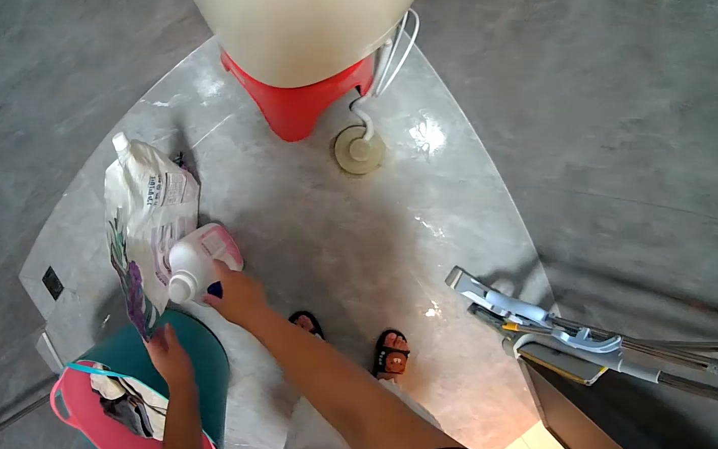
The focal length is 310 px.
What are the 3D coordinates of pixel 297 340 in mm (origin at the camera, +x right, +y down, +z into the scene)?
(-76, 145, 366)

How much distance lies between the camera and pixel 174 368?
14.27 inches

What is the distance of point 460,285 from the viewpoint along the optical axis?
2.802 feet

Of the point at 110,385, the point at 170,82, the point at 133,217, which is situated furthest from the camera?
the point at 170,82

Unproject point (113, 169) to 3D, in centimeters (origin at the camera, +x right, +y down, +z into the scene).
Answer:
(-35.8, -8.2, 34.7)

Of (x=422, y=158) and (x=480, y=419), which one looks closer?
(x=422, y=158)

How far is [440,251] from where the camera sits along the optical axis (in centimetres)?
88.0

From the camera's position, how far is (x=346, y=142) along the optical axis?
0.756 meters

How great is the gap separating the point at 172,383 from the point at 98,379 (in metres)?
0.395

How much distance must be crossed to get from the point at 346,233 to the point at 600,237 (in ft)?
2.241

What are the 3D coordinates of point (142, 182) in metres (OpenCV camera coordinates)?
(-0.361, -0.071, 0.427)

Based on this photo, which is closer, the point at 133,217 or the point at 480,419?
the point at 133,217

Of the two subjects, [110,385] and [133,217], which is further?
[110,385]

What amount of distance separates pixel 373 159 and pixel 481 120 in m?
0.317

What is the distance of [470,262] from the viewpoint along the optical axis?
90.3 centimetres

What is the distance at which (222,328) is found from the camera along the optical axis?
2.643ft

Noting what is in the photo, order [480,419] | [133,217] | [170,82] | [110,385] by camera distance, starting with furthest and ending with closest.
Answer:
[480,419], [170,82], [110,385], [133,217]

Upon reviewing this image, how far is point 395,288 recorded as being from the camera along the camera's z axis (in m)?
0.882

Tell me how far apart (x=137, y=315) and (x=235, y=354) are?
0.488 meters

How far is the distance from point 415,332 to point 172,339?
712 millimetres

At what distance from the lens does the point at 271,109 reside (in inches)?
23.43

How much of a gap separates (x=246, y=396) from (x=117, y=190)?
0.775 meters

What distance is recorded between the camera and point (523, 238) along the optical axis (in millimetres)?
911
